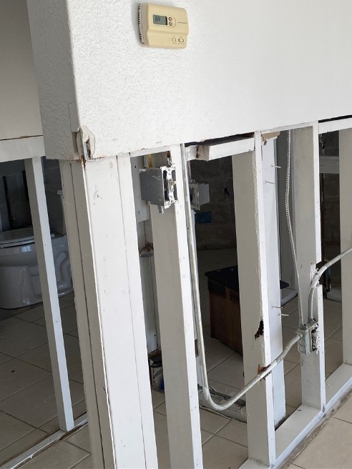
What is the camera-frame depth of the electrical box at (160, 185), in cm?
146.2
